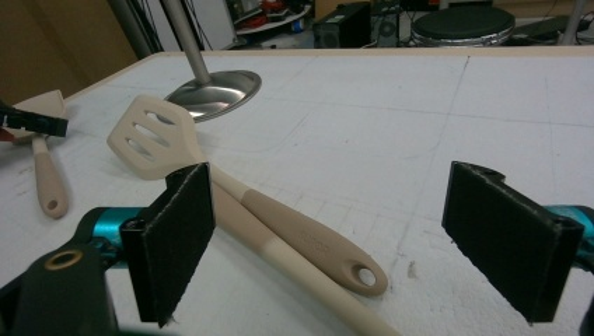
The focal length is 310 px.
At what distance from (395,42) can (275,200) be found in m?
1.71

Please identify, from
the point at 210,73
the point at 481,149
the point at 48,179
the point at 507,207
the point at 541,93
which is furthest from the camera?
the point at 210,73

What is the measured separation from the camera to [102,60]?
1771 mm

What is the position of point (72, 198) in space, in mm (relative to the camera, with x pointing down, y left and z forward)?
(30, 218, 293)

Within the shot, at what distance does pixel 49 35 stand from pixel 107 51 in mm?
273

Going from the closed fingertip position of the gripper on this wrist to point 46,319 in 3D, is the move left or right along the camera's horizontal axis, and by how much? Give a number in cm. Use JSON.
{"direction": "left", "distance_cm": 4.3}

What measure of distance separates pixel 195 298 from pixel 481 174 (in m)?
0.17

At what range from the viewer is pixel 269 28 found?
8.589 feet

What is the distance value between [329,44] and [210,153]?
149.7cm

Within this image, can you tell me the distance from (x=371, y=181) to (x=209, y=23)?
246.4 cm

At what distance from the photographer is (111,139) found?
311mm

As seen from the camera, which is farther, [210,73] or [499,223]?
[210,73]

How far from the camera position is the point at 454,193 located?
98 millimetres

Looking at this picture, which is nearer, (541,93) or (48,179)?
(541,93)

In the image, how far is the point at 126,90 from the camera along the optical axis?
1.659 feet

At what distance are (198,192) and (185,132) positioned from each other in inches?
8.56

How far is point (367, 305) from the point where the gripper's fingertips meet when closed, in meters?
0.09

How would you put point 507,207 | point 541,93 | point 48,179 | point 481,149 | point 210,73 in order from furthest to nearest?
point 210,73
point 48,179
point 541,93
point 481,149
point 507,207

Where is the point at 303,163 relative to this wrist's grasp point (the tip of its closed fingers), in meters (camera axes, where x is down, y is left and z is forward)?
(-0.010, 0.003, 0.149)

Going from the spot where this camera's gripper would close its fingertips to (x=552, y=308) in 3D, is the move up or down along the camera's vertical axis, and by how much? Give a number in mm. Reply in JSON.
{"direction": "down", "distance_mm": 25}

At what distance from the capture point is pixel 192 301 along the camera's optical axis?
0.595 feet

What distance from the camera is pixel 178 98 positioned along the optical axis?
15.93 inches

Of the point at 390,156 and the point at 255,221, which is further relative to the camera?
the point at 390,156

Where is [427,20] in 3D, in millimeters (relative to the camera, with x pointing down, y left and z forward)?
(-531, -472, 1090)

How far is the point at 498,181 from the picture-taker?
0.08m

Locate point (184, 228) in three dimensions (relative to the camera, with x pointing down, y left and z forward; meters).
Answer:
(0.016, 0.029, 0.079)

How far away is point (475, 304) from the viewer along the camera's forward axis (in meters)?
0.15
